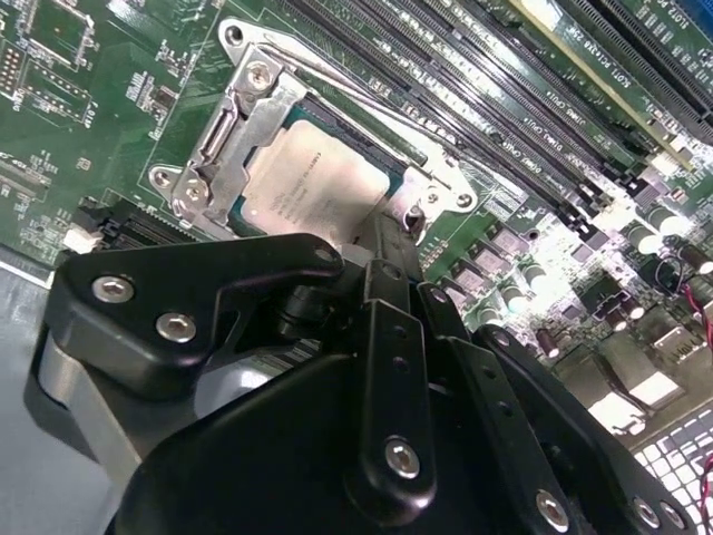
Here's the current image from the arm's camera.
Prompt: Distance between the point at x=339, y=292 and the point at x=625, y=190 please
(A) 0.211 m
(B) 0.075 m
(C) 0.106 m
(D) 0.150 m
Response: C

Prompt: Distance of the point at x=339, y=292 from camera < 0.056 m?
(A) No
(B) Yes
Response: A

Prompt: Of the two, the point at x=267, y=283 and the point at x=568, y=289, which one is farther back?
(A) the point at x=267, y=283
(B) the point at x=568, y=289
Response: B

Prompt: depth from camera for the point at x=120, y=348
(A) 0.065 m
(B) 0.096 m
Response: A

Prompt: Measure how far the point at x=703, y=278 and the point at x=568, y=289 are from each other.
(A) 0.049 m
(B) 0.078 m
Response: A

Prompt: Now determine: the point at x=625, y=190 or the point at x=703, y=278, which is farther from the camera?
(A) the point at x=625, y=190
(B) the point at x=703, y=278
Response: B

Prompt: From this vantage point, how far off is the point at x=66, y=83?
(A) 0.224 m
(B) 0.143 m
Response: B

